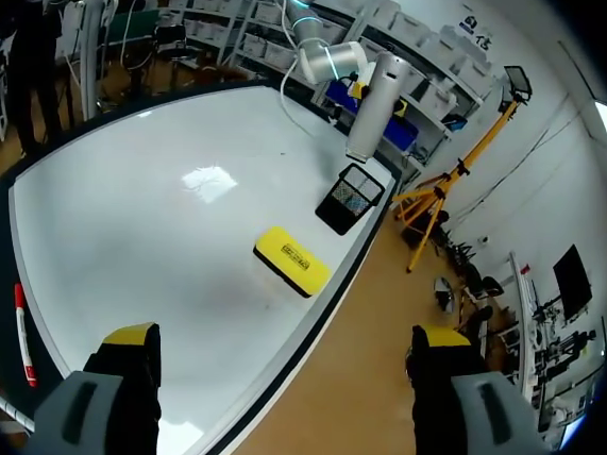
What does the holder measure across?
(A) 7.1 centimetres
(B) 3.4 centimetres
A
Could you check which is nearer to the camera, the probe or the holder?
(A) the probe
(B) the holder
A
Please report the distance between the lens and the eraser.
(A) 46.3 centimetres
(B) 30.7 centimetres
B
